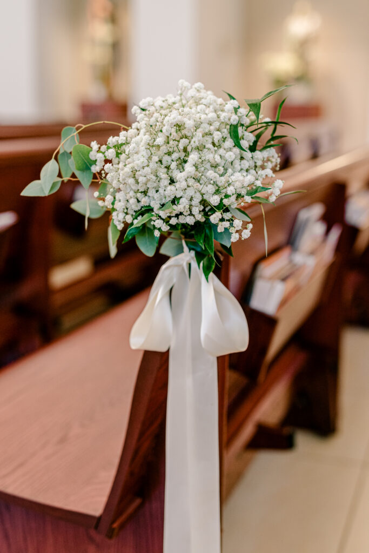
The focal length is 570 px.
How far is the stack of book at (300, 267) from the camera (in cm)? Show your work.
Endpoints: (324, 210), (248, 306)
Actual size ~ 32.8 cm
Size in the image = sqrt((324 - 248)**2 + (306 - 210)**2) = 122 px
Distance from the camera = focal length * actual size / size in the image = 570 * 32.8 / 122 = 153.2 cm
